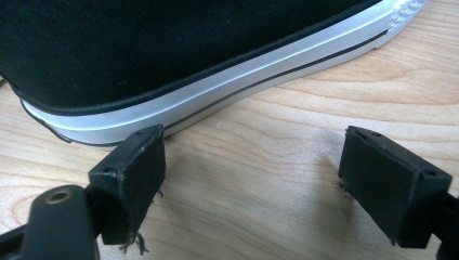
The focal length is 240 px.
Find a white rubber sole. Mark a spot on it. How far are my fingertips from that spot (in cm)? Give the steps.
Where the fingertips would meet: at (247, 147), depth ~ 11.2 cm
White rubber sole: at (343, 41), depth ~ 11.1 cm
Forward = object depth - fingertip depth = 11.1 - 11.2 = -0.1 cm
Right of the fingertips ~ 4.6 cm
Down from the fingertips ~ -5.0 cm
Straight-line distance = sqrt(forward**2 + right**2 + down**2) = sqrt((-0.1)**2 + 4.6**2 + (-5.0)**2) = 6.8 cm
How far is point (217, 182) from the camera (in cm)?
10.1
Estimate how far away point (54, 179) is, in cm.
10.3
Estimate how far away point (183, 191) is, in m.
0.10
